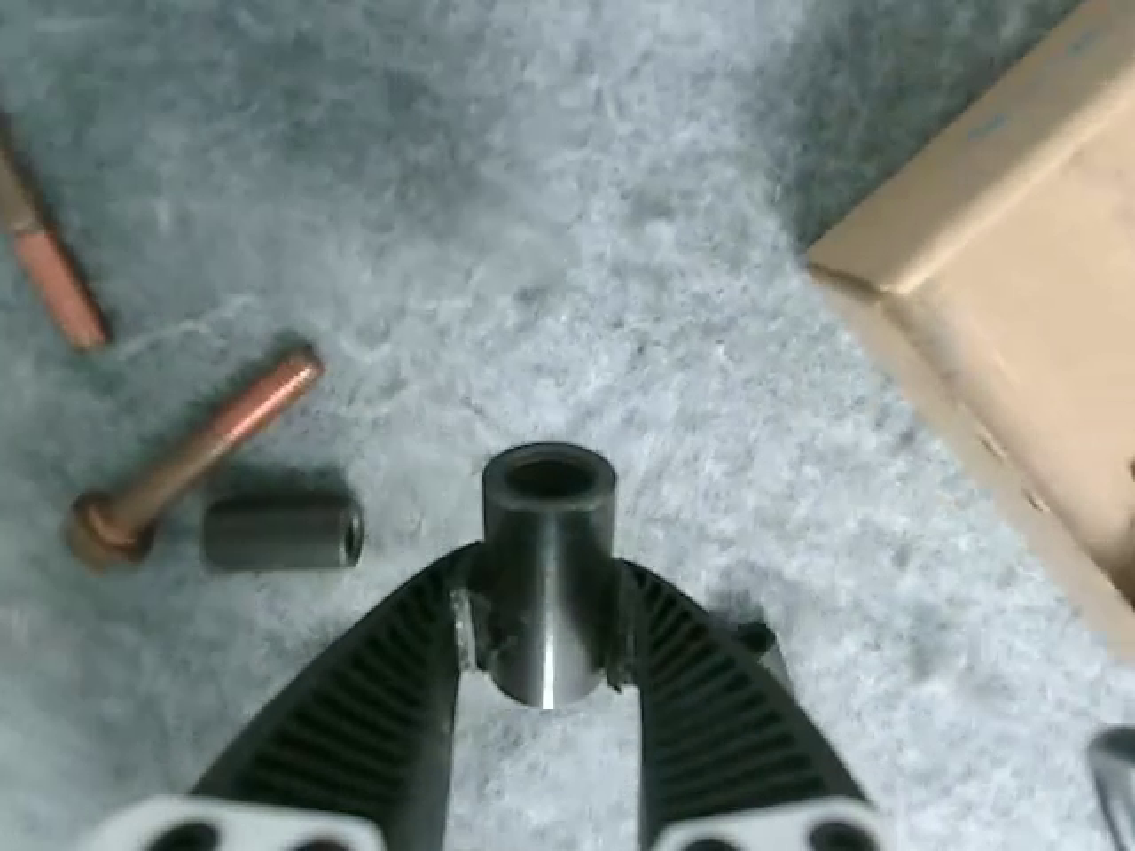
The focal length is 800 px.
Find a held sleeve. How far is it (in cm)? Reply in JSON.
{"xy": [552, 534], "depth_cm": 10.6}
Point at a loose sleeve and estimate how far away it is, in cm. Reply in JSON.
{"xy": [281, 529], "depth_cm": 18.9}
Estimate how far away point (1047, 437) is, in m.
0.194
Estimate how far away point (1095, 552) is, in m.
0.203
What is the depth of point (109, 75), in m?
0.171
